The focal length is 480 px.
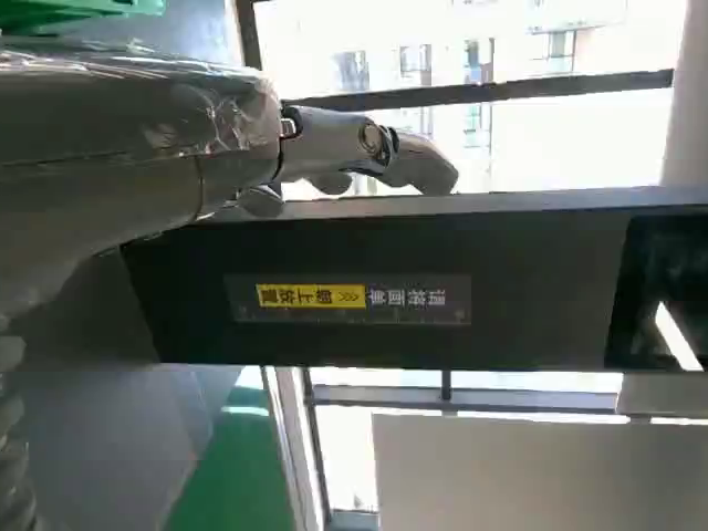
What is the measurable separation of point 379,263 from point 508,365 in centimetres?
14.0

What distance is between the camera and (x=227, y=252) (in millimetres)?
401

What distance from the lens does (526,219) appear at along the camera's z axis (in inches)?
13.45

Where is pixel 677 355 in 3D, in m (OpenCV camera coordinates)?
(0.251, 0.070, 0.368)

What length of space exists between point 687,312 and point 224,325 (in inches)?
14.83

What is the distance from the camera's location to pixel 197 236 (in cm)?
39.9

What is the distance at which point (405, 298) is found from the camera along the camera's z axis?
1.276 feet

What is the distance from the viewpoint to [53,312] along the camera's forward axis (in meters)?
0.336

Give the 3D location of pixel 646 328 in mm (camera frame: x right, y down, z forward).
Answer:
(223, 48, 362)

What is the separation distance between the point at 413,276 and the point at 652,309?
0.588 ft

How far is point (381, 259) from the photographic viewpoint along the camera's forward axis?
14.86 inches

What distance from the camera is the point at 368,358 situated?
1.387 ft

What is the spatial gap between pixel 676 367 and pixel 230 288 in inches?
14.54

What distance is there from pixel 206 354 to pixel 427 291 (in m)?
0.223

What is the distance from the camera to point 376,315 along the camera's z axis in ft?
1.317

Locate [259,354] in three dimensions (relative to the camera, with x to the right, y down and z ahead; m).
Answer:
(-0.089, 0.083, 0.442)

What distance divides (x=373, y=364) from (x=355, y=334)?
0.034 meters

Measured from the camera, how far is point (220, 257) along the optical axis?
1.325 ft
